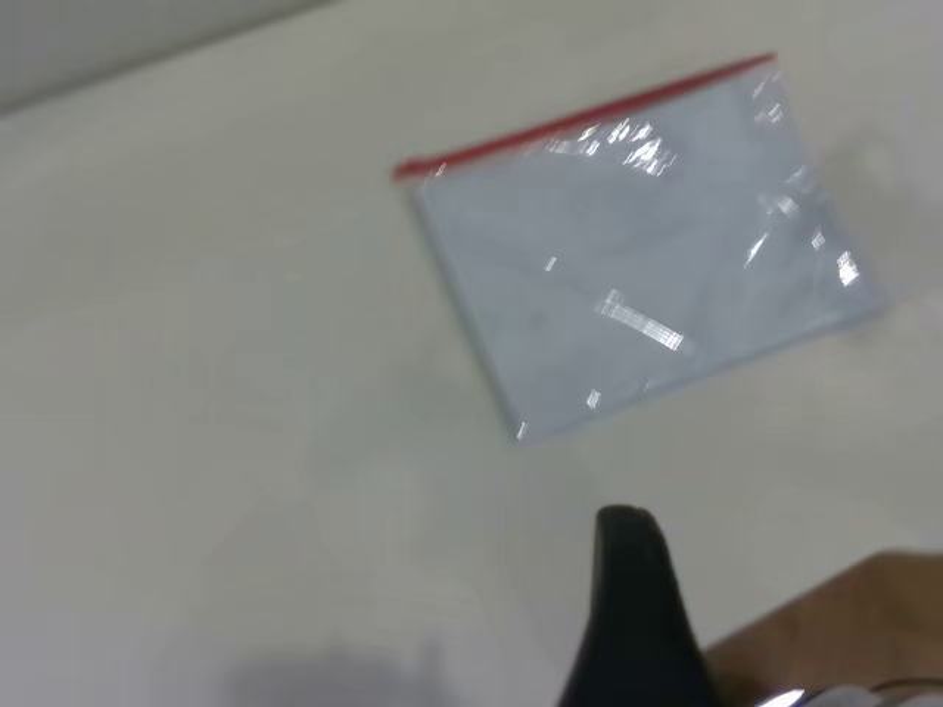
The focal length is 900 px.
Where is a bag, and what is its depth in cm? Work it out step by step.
Location: (649, 249)
Endpoints: (454, 307), (813, 173)
Size in pixels = √((813 - 454)² + (307 - 173)²) = 383 px
True size ≈ 24.8 cm
Depth = focal length × true size / size in pixels = 900 × 24.8 / 383 = 58.3 cm
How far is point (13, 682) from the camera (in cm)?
46.3
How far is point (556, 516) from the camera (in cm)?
51.5
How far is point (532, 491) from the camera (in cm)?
51.7
